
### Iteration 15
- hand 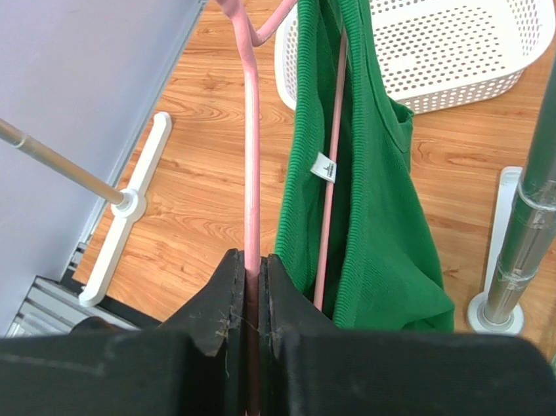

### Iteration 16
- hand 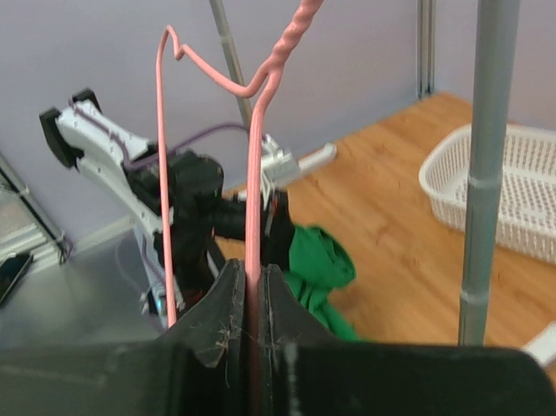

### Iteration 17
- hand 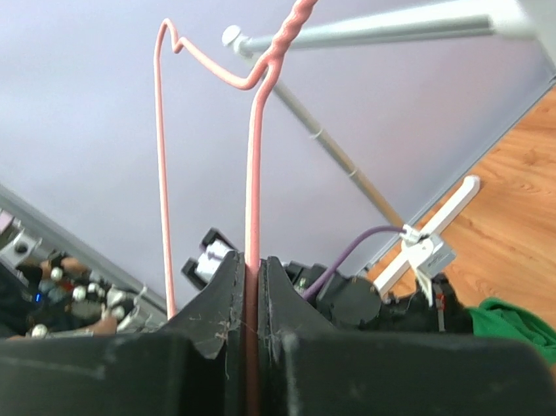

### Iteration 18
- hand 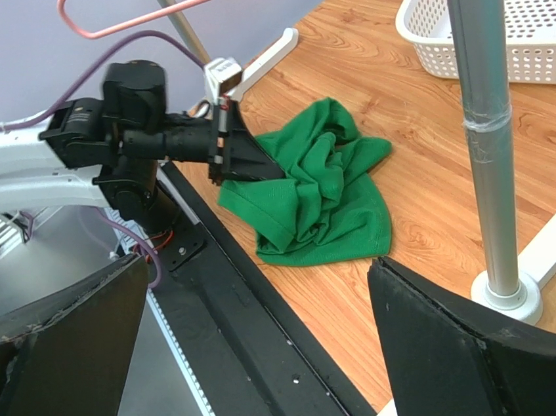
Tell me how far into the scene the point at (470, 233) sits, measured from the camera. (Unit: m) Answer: ~0.476 m
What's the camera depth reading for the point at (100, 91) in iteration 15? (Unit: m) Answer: ~0.798 m
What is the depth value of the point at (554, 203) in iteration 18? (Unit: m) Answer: ~0.459 m
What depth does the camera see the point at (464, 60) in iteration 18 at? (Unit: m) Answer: ~0.206 m
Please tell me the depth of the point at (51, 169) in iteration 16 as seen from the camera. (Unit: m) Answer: ~0.872 m
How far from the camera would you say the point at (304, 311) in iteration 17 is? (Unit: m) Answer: ~0.093 m
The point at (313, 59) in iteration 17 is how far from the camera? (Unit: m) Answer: ~0.852 m
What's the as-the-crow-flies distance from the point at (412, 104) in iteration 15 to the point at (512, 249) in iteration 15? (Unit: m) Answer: ~0.397 m
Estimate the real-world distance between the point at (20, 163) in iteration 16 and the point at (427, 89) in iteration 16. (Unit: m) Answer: ~1.015 m
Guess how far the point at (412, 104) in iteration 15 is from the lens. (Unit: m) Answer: ~0.590 m
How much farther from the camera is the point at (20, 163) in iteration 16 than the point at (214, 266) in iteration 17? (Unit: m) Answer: 0.180 m
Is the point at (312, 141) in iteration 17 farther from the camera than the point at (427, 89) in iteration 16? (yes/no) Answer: no
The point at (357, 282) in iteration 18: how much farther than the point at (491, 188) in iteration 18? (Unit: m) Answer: ~0.225 m
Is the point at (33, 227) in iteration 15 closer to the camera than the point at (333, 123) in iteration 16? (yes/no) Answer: yes
